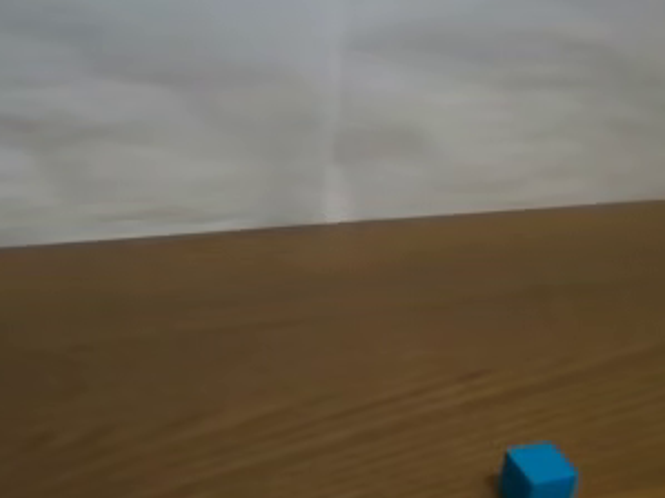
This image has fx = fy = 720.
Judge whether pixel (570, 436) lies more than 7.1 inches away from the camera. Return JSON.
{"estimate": true}

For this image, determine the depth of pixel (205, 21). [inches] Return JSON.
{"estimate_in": 23.0}

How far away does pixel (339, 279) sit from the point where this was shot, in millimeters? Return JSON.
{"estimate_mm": 592}

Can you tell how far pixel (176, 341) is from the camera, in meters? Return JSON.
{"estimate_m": 0.485}

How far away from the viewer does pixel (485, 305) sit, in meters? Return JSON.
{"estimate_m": 0.569}

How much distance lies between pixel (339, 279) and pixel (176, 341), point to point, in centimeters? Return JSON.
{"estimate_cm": 15.9}

